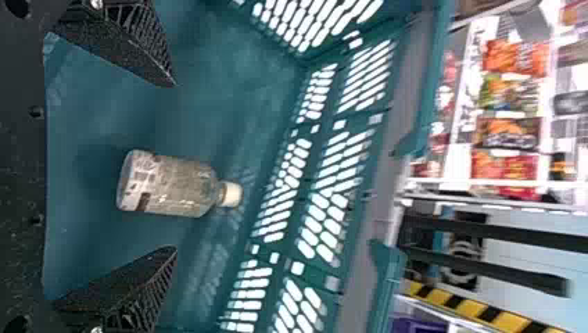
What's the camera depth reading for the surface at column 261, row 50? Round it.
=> 45 centimeters
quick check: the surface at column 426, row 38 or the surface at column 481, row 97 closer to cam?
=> the surface at column 426, row 38
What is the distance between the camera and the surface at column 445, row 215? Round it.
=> 197 centimeters
